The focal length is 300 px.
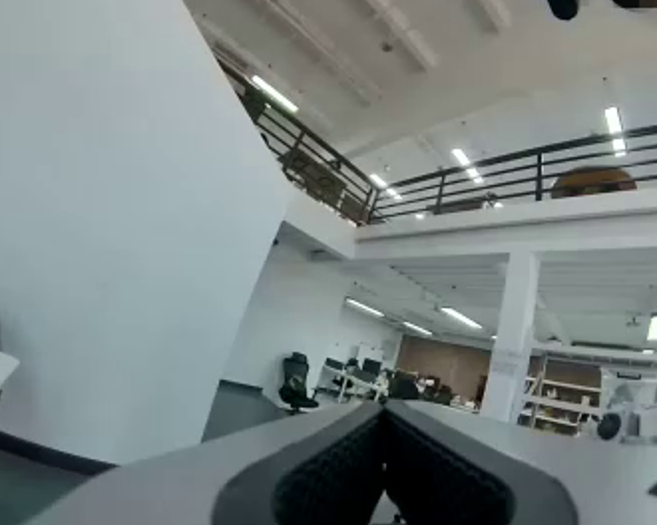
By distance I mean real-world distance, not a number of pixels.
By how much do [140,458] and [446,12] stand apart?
6.413 m

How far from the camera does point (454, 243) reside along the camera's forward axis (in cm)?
287.2

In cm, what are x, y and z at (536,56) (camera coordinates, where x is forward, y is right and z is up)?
(315.9, 290.7, 300.5)

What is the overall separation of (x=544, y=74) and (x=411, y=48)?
8.032 ft

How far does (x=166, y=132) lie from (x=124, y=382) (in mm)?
1349

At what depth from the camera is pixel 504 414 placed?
6.224ft

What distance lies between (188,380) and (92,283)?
28.37 inches

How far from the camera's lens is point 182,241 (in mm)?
1601

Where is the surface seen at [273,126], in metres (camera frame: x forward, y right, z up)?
(4.188, -0.836, 1.987)

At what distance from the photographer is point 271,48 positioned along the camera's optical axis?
5562 mm

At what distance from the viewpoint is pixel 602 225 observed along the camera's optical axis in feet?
5.742

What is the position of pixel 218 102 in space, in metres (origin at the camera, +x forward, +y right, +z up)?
(1.695, -0.700, 0.974)

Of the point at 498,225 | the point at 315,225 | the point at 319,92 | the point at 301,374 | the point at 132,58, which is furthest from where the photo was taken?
the point at 319,92

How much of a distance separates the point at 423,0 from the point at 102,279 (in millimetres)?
5618

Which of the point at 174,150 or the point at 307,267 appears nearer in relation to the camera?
the point at 174,150

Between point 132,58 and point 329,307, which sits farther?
point 329,307

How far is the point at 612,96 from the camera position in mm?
3008

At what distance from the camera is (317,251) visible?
16.914ft

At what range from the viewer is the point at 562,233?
2007 mm

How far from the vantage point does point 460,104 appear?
4.081 m

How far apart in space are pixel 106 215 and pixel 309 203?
260.0cm

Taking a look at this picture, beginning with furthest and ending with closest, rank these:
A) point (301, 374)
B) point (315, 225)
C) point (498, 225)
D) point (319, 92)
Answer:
point (319, 92)
point (301, 374)
point (315, 225)
point (498, 225)

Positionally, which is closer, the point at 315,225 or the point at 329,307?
the point at 315,225
